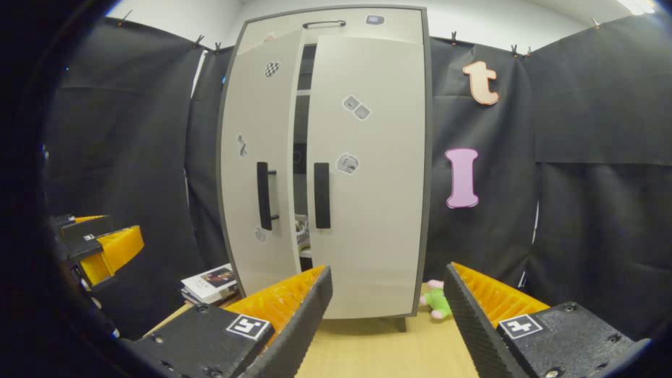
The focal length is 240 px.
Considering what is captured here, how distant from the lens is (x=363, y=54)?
0.42 m

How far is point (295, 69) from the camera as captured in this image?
37.4cm

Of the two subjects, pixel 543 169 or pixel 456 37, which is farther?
pixel 456 37

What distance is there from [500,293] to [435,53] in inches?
51.29

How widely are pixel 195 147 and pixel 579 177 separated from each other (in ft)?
6.37

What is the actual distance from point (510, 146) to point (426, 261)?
2.647 ft

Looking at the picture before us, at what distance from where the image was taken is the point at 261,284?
51.3 centimetres

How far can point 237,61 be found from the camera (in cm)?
47.6

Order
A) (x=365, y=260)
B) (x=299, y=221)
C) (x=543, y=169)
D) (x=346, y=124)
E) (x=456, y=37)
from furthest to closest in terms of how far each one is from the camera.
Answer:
(x=456, y=37) > (x=543, y=169) > (x=299, y=221) > (x=365, y=260) > (x=346, y=124)

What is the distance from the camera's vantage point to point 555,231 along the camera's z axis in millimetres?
701

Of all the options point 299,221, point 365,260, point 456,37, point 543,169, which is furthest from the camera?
point 456,37

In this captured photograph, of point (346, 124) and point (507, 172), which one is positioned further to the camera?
point (507, 172)

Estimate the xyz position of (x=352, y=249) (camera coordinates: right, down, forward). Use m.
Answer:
(0.034, 0.156, 0.501)

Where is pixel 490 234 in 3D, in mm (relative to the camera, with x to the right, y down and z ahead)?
(778, 278, 966)

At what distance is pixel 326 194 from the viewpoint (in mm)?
452

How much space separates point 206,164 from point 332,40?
3.465 ft

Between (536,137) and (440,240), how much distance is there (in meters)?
0.81

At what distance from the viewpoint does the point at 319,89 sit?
1.386ft

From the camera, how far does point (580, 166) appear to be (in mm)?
536

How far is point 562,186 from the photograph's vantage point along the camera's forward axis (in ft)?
2.17

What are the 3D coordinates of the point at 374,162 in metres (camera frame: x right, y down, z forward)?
(0.078, -0.061, 0.464)

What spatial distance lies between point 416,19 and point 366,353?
1.06 m

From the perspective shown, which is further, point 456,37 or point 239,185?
point 456,37
